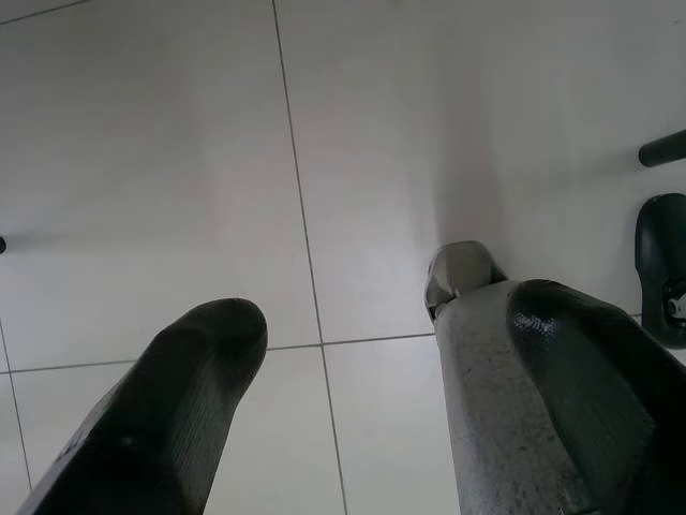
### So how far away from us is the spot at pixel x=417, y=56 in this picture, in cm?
54.5 centimetres.

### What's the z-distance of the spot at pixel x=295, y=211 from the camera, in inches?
Around 23.6 inches.

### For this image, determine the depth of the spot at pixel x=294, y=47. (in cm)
Maybe 56.5 centimetres.

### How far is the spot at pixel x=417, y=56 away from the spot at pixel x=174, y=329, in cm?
approx 54.8 centimetres

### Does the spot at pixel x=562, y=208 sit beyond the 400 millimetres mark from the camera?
Yes.

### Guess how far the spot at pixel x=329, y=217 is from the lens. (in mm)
I'd estimate 594 millimetres.

